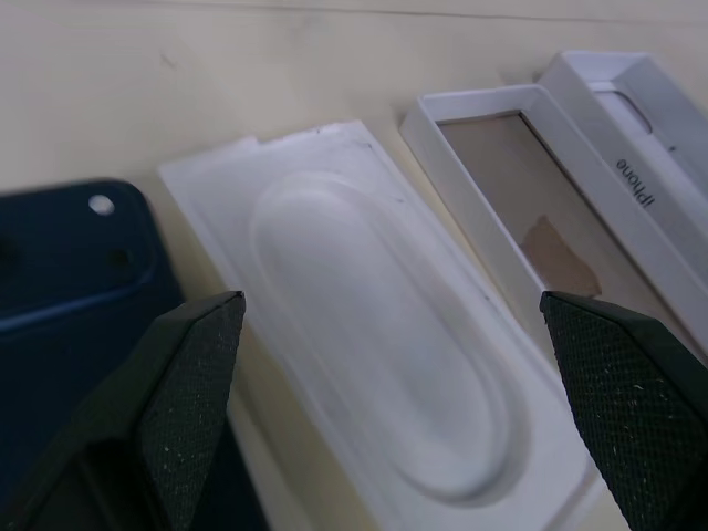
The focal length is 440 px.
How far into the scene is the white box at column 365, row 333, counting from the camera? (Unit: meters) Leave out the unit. 0.162
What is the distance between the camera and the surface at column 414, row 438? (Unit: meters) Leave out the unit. 0.148
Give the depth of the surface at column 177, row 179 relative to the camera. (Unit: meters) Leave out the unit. 0.159
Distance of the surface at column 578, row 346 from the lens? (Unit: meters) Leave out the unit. 0.087
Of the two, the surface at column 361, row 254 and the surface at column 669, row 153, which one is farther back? surface at column 669, row 153
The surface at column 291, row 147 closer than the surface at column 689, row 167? Yes
